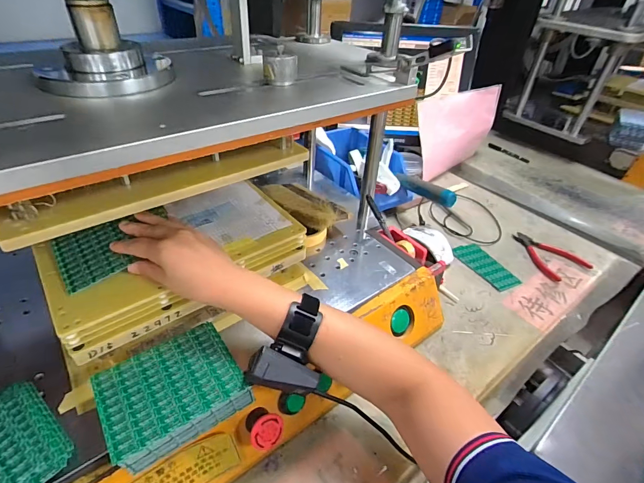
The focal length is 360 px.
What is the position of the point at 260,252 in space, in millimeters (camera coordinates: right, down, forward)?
(-79, 14, 461)

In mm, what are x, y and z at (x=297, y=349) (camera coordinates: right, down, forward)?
(-26, 111, 375)

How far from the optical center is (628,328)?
2.465 feet

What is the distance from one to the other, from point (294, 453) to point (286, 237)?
260 millimetres

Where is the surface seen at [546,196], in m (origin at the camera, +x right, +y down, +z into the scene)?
(0.586, -0.118, 0.959)

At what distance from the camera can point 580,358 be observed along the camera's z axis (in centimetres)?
74.5

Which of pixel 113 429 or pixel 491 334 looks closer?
pixel 113 429

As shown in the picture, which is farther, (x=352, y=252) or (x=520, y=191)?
(x=520, y=191)

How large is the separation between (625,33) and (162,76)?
3.360 feet

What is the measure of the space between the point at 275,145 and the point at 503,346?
446mm

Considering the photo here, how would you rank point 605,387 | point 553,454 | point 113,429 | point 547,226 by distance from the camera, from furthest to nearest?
point 547,226 → point 605,387 → point 553,454 → point 113,429

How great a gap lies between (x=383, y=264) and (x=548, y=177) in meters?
0.748

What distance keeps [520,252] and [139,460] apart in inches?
28.64

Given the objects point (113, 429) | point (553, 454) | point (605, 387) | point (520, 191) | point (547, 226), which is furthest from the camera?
point (520, 191)

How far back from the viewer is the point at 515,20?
1064 millimetres

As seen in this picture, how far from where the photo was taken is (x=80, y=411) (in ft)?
1.225

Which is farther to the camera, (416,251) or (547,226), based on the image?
(547,226)

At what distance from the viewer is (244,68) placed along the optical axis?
0.476 meters

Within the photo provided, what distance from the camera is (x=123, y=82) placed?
1.254 ft

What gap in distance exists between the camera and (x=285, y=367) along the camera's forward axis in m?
0.361

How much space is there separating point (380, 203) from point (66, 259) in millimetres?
562

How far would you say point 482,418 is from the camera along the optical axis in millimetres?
331

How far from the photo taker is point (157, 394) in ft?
1.161
